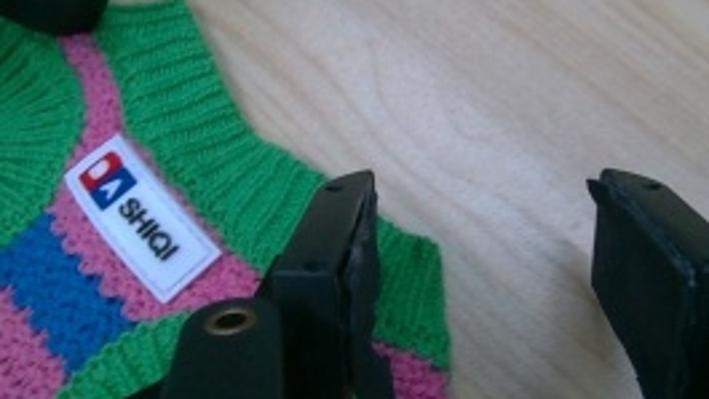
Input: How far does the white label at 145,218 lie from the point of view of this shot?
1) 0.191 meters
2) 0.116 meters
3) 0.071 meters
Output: 2
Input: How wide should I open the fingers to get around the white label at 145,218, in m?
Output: 0.016 meters.
